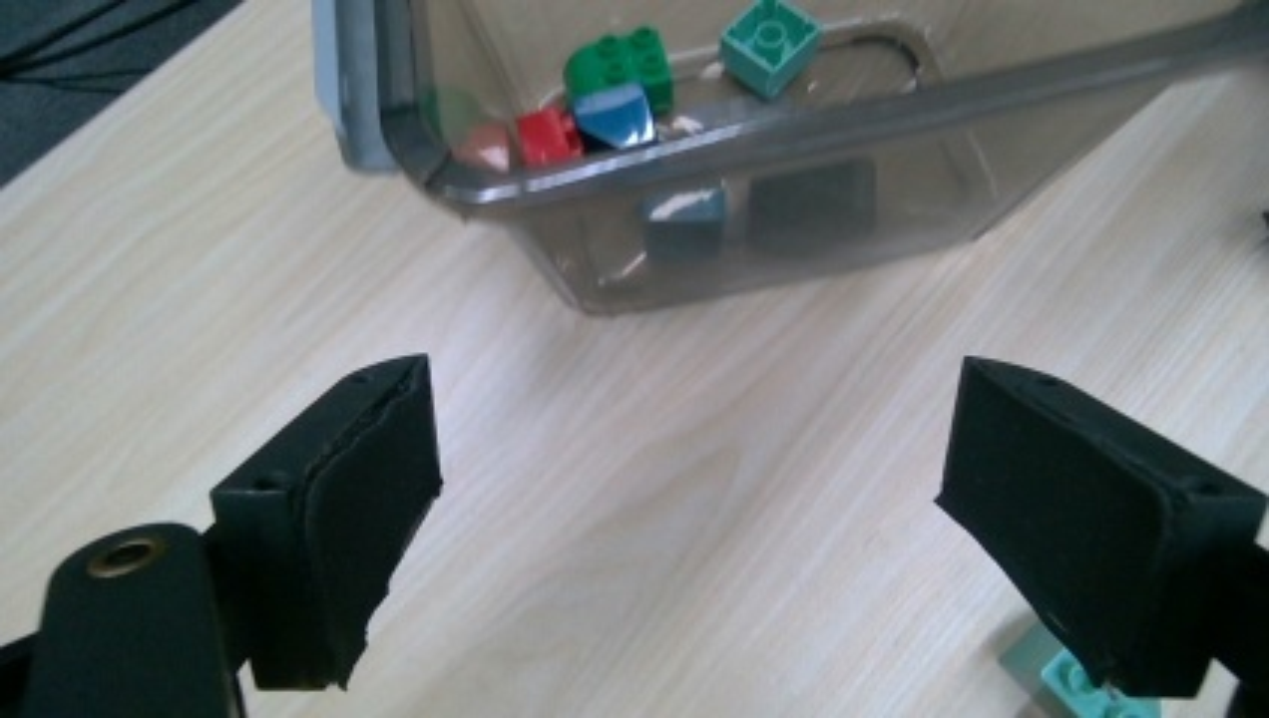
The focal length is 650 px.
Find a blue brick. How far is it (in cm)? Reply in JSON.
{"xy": [615, 115], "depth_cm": 27.1}
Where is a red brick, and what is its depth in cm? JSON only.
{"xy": [549, 136], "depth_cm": 26.9}
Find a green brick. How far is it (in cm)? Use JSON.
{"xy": [624, 61], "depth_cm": 28.7}
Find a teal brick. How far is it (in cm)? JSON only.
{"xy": [770, 43], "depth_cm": 29.0}
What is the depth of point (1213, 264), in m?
0.263
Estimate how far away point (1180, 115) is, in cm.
28.6
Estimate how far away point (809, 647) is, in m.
0.234
